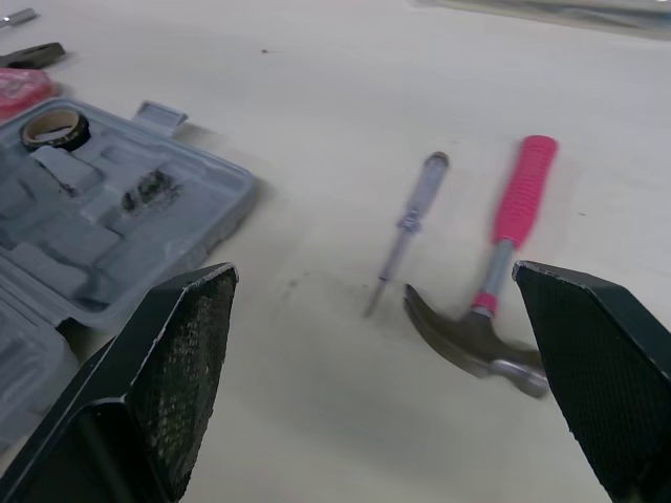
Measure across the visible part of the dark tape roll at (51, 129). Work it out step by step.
Real span ≈ 4.7 cm
Opposite edges: (21, 129), (88, 129)
Span in the image = 88 - 21 = 67 px
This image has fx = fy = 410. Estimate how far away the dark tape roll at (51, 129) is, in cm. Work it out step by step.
Distance from the camera = focal length × real span / span in the image = 410 × 4.7 / 67 = 28.8 cm
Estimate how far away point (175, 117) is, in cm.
28.7
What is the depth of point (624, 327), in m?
0.065
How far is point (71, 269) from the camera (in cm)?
20.6
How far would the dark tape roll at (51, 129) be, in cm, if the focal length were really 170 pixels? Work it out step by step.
Distance from the camera = focal length × real span / span in the image = 170 × 4.7 / 67 = 11.9 cm
